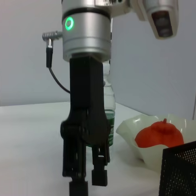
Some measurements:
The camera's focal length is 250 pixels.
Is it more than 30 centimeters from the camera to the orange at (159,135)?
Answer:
yes
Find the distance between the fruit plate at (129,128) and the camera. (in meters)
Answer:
roughly 0.519 meters
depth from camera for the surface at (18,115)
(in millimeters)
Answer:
roughly 708 millimeters
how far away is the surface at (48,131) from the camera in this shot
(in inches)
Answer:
roughly 23.3 inches
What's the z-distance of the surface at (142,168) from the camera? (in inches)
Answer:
roughly 17.3 inches
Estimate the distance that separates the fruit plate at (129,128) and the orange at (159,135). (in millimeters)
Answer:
roughly 80 millimeters
